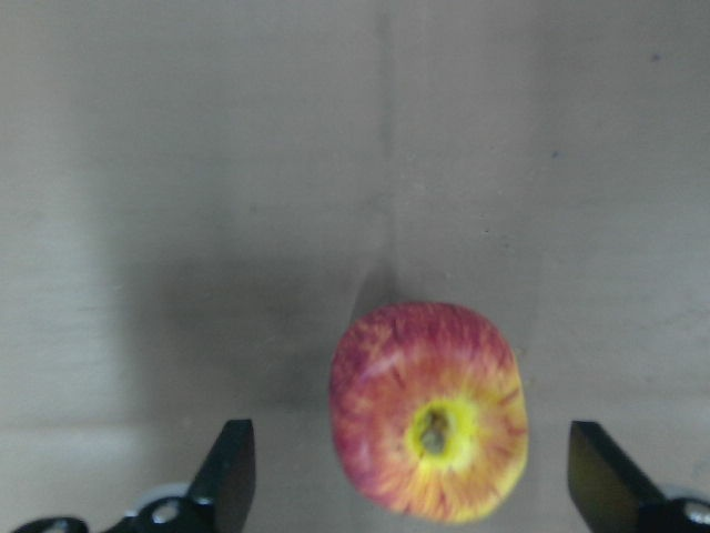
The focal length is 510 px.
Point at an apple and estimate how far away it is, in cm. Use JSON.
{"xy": [429, 416], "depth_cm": 18.3}
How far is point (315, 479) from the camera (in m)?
0.237
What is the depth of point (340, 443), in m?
0.188
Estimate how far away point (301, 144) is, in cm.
21.4
